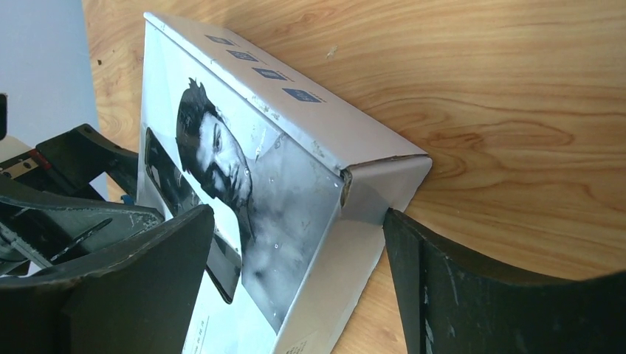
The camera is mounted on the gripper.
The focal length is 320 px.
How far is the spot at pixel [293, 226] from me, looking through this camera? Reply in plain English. 129mm or so.
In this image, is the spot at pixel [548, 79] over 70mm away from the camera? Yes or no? Yes.
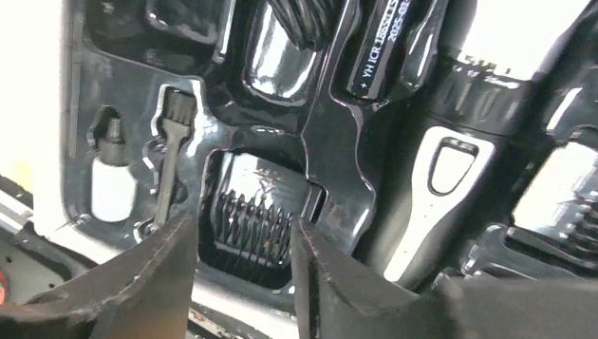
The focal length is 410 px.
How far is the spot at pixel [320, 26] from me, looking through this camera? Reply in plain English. 146mm or so.
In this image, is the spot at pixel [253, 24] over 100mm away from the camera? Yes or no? Yes.
